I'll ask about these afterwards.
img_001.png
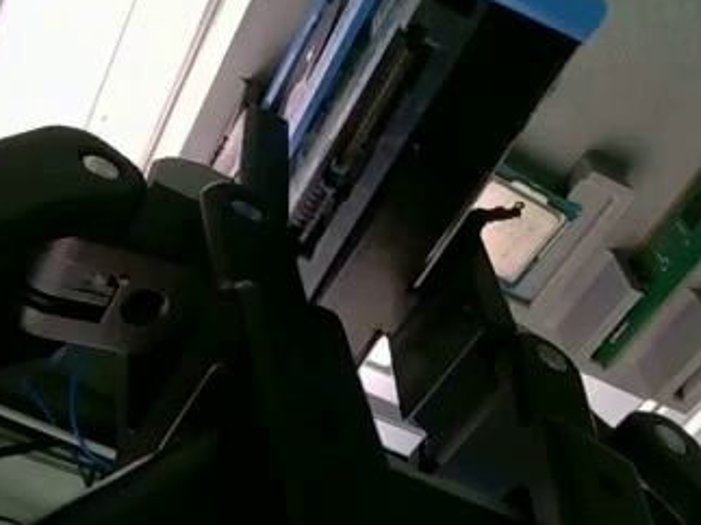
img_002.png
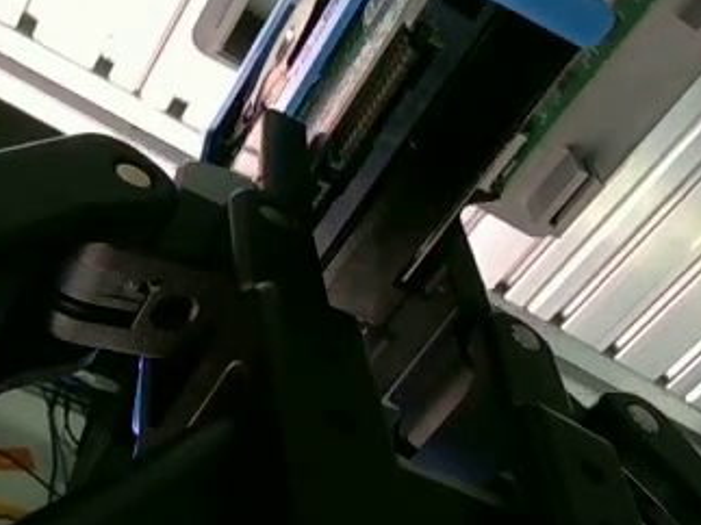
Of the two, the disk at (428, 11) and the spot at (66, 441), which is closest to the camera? disk at (428, 11)
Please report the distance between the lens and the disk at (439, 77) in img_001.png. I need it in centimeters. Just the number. 11.8
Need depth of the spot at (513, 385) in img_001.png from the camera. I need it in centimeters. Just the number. 11.6
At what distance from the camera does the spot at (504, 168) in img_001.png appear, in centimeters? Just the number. 27.9
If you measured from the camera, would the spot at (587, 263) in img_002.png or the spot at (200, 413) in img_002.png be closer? spot at (200, 413) in img_002.png
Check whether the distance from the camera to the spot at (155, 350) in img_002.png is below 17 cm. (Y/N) Y
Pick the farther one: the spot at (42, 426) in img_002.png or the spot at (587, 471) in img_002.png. spot at (42, 426) in img_002.png
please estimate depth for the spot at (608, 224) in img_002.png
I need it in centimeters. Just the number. 45.4
